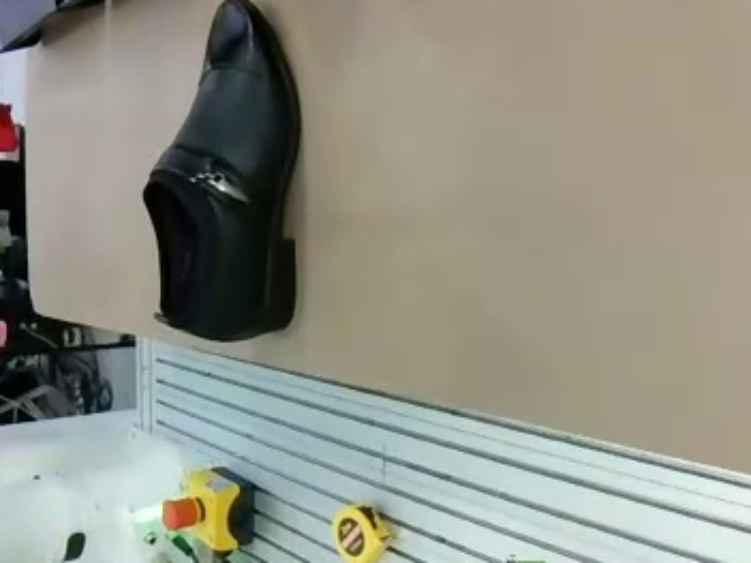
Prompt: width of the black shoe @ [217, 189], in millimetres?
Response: About 102 mm, judging by the image.

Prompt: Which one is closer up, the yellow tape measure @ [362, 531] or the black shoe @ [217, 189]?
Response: Looks like the black shoe.

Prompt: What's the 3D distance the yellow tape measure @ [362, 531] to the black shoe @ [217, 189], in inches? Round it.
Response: That's roughly 14 in.

